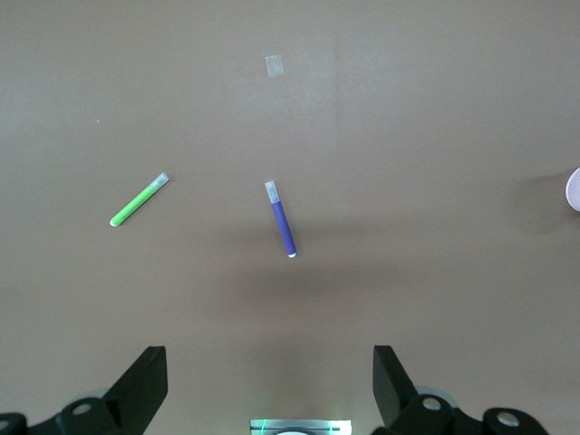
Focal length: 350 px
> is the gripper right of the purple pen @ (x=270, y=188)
yes
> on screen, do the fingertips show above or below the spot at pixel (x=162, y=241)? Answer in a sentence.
The fingertips appear below the spot at pixel (x=162, y=241) in the picture.
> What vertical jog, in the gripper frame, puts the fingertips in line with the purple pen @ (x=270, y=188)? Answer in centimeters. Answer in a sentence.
Relative to where the jaws point in the wrist view, the purple pen @ (x=270, y=188) is 8 cm up.
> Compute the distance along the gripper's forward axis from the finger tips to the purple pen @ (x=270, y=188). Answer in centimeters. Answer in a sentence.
The fingertips would draw even with the purple pen @ (x=270, y=188) after a forward move of 42 cm.
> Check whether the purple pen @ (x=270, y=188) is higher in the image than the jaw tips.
Yes.
